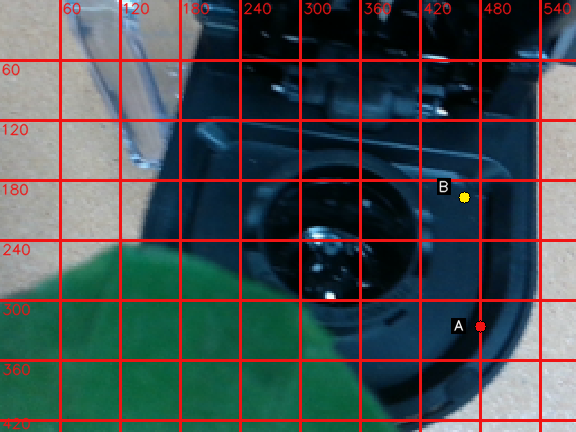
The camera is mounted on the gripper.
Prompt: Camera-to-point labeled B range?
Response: The point labeled B has a depth from the camera of 19.2 centimetres.

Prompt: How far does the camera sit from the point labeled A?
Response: From the viewpoint of this photo, the point labeled A is 16.8 centimetres away.

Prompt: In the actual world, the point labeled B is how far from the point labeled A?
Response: The 3D distance between the point labeled B and the point labeled A comes to 4.5 centimetres.

